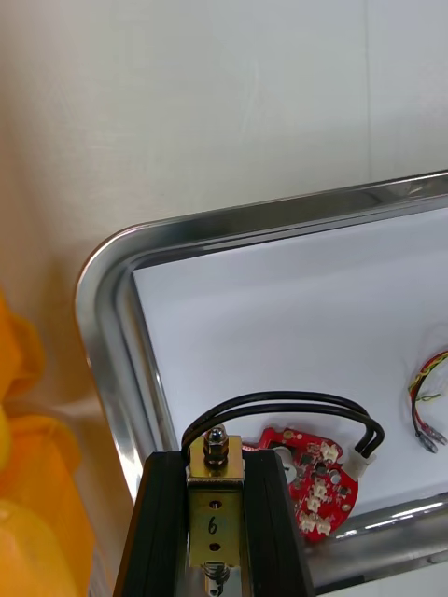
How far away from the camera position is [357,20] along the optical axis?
0.565 ft

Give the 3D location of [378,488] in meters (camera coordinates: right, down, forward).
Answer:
(0.117, 0.142, 0.259)

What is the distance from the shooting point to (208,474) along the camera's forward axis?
93 millimetres

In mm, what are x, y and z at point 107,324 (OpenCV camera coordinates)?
(-50, 16, 173)

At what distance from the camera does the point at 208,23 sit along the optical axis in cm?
16.4

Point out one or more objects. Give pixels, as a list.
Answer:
- black cable (280, 406)

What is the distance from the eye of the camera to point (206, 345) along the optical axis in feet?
0.681

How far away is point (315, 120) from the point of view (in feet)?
0.600

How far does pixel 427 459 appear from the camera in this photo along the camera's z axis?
25.7 centimetres

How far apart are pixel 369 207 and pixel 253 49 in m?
0.091

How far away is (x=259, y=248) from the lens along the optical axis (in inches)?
7.70

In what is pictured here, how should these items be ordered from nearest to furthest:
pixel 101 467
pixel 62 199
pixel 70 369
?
pixel 62 199 < pixel 70 369 < pixel 101 467

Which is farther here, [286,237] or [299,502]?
[299,502]

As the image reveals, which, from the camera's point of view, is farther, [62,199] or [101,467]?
[101,467]

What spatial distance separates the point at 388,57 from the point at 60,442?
269 mm

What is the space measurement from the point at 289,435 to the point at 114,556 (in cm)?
15.0

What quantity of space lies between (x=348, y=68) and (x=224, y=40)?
0.062 m

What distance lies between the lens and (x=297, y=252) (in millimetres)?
199
